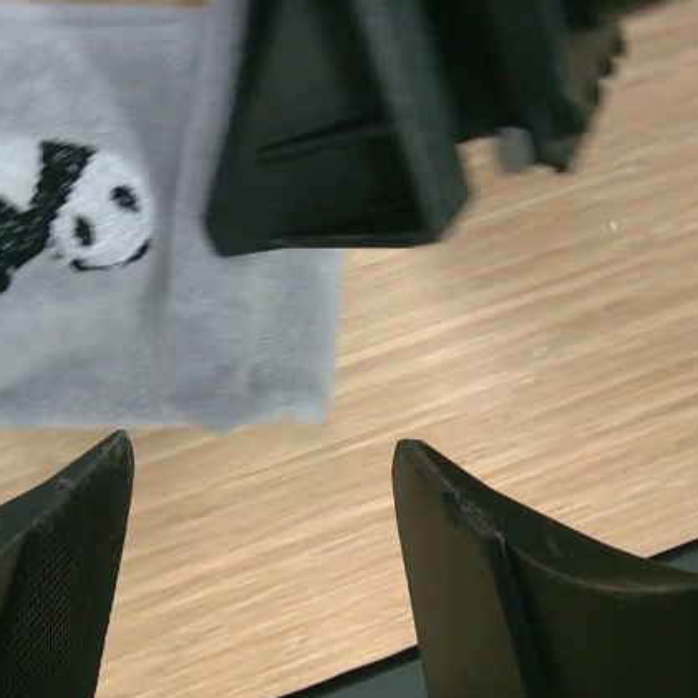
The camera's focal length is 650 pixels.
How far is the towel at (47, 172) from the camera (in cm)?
21.2
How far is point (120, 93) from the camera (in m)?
0.200
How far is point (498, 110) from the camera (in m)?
0.122
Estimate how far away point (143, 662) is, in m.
0.262
